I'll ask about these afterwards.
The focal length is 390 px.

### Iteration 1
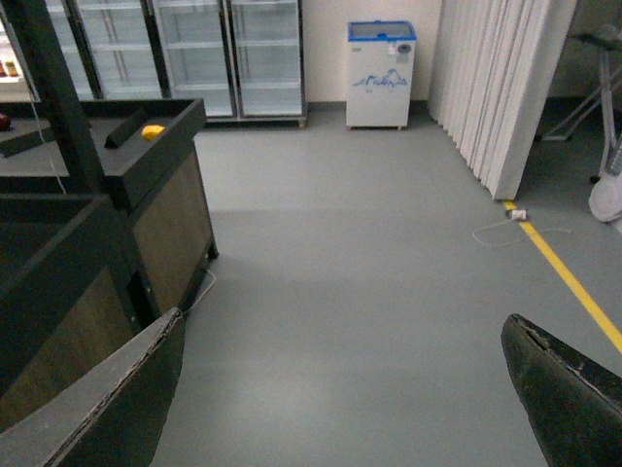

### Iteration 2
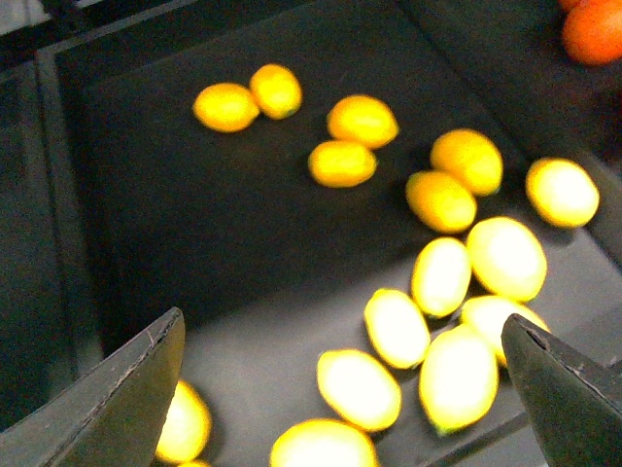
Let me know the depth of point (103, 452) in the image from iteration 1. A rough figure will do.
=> 7 cm or so.
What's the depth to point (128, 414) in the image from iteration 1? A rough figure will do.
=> About 7 cm from the camera.
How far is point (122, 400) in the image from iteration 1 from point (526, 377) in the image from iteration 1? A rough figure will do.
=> Roughly 9 cm.
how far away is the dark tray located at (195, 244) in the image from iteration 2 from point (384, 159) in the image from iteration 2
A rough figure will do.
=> Best guess: 26 cm.
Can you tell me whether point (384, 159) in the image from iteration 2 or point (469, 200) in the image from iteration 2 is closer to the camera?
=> Point (469, 200) in the image from iteration 2.
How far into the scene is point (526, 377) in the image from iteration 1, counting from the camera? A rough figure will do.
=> 9 cm or so.
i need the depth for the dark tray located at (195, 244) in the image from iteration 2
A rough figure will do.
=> Approximately 48 cm.
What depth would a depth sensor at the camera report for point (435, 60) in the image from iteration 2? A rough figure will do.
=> Approximately 58 cm.
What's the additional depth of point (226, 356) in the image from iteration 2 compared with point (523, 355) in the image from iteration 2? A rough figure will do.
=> Point (226, 356) in the image from iteration 2 is 32 cm farther back.
